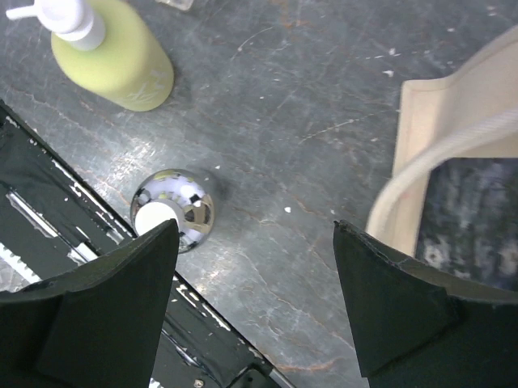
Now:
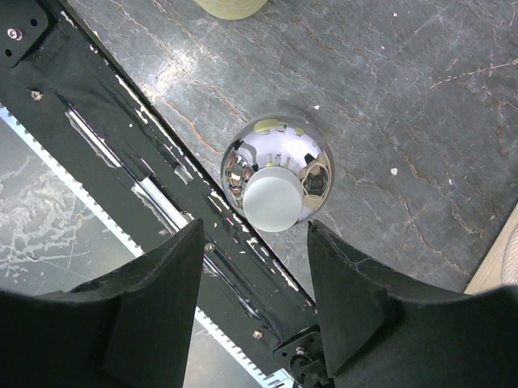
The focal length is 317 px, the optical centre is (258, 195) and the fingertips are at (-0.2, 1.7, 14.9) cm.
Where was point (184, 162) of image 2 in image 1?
[115, 225]
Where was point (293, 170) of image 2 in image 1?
[180, 204]
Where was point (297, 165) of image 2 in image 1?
[184, 201]
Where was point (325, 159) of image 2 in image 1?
[208, 199]
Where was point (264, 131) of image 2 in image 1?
[161, 178]
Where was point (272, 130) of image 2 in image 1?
[167, 178]
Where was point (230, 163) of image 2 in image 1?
[135, 209]
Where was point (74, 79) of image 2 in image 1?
[15, 167]
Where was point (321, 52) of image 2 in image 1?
[214, 127]
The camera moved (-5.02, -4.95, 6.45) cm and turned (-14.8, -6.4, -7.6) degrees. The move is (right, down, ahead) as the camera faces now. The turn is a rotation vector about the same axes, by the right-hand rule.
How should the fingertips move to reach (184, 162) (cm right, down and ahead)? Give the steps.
Same point in image 1: (115, 225)
Lens distortion: small
Corrected for the turn = (115, 225) rotated by (14.8, 6.4, 7.6) degrees = (157, 127)
Disparity in y = 127 - 162 = -35 px
Pixels from centre = 127 - 195 = -68 px
Depth = (focal length * move down - pixels from centre * move ahead) / disparity = (317 * (-4.95) - (-68) * 6.45) / (-35) = (-1569.15 - (-438.6)) / (-35) = -1130.55 / (-35) = 32.3 cm
Right of the camera = (x - centre x) * depth / focal length = (184 - 258) * 32.3 / 317 = -7.5 cm
Down from the camera = (y - centre y) * depth / focal length = (162 - 195) * 32.3 / 317 = -3.4 cm
From the fingertips = (right, down, depth) - fingertips = (-7.5, -3.4, 32.3) - (-0.2, 1.7, 14.9) = (-7.3, -5.1, 17.4) cm
Between the fingers? no
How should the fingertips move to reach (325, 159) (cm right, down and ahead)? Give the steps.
Same point in image 1: (208, 199)
Lens distortion: small
Corrected for the turn = (208, 199) rotated by (14.8, 6.4, 7.6) degrees = (248, 112)
Disparity in x = 248 - 325 = -77 px
Pixels from centre = 248 - 258 = -10 px
Depth = (focal length * move right - pixels from centre * move ahead) / disparity = (317 * (-5.02) - (-10) * 6.45) / (-77) = (-1591.34 - (-64.5)) / (-77) = -1526.84 / (-77) = 19.8 cm
Right of the camera = (x - centre x) * depth / focal length = (325 - 258) * 19.8 / 317 = 4.2 cm
Down from the camera = (y - centre y) * depth / focal length = (159 - 195) * 19.8 / 317 = -2.2 cm
From the fingertips = (right, down, depth) - fingertips = (4.2, -2.2, 19.8) - (-0.2, 1.7, 14.9) = (4.4, -3.9, 4.9) cm
Between the fingers? no
